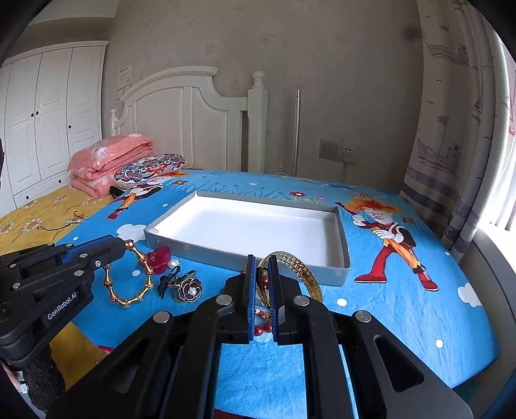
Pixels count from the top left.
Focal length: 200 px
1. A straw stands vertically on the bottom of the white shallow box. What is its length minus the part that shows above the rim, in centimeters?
2.8cm
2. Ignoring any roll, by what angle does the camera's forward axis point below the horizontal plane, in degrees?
27°
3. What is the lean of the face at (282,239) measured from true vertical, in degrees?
89°
